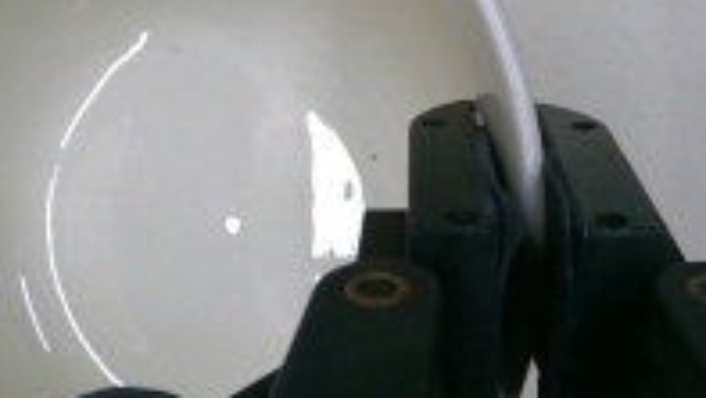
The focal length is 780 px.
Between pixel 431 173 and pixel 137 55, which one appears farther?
pixel 137 55

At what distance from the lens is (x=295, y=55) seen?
0.16m

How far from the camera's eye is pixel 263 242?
171mm

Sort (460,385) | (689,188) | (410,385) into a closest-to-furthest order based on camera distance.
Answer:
(410,385) < (460,385) < (689,188)

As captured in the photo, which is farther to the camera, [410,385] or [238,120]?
[238,120]

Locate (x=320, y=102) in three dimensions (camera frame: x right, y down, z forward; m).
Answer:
(-0.006, -0.020, 0.165)

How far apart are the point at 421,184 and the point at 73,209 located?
0.11 meters

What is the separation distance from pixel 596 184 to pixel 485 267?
0.70 inches

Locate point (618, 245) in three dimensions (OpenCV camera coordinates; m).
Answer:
(0.028, 0.005, 0.078)

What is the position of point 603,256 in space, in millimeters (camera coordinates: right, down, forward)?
(26, 6, 79)

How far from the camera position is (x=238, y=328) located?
0.17m

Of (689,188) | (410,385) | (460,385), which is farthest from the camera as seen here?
(689,188)

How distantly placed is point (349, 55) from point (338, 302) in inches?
3.47

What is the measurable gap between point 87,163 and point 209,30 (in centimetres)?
3.9

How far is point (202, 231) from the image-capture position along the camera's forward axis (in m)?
0.17

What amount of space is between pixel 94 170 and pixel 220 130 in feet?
0.09

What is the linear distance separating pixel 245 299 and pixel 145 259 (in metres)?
0.02

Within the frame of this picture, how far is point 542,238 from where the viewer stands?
0.312ft

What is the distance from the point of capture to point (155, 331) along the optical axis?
0.17 m

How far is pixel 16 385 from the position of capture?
0.17 m

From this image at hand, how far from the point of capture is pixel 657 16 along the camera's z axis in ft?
0.52

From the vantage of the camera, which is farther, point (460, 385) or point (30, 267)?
point (30, 267)

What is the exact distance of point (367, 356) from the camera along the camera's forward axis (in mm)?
67
